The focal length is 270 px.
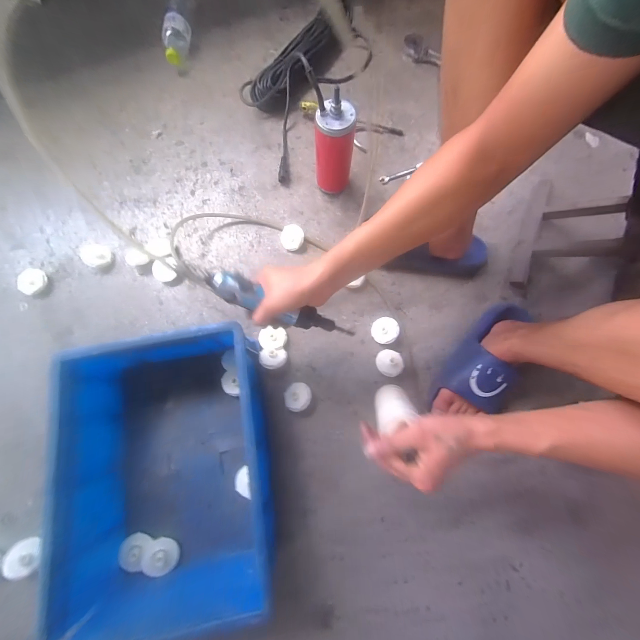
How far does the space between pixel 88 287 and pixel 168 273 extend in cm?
18.4

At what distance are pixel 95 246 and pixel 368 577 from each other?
2.875 feet

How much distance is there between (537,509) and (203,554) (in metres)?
0.611

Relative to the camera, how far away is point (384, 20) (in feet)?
2.647

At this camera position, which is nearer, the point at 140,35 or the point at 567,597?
the point at 567,597

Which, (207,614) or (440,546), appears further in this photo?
(440,546)

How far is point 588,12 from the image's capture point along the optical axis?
0.175 m

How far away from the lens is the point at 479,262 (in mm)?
605

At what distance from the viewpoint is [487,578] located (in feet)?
1.602

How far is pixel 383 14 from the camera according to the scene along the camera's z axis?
2.656ft

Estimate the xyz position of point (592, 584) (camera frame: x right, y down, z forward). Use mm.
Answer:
(488, 474, 489)

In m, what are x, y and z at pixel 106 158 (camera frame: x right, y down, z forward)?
(-0.525, -0.395, 0.670)

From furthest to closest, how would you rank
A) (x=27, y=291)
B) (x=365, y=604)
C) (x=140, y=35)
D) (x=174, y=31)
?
(x=140, y=35) > (x=174, y=31) > (x=27, y=291) > (x=365, y=604)

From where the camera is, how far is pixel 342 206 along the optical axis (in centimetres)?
65.1

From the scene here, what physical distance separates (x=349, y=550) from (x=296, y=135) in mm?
916

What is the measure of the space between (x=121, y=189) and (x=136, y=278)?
23.9 cm

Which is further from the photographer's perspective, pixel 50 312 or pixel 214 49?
pixel 214 49

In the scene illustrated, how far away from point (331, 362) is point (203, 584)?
413 millimetres

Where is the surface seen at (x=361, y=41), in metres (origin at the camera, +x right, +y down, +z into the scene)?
(0.117, -0.789, 0.774)

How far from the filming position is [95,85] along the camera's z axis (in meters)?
0.732

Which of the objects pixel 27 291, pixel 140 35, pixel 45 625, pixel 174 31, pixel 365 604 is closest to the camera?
pixel 45 625

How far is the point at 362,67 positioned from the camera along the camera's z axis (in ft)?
2.466

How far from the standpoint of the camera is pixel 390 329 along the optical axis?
0.554 m
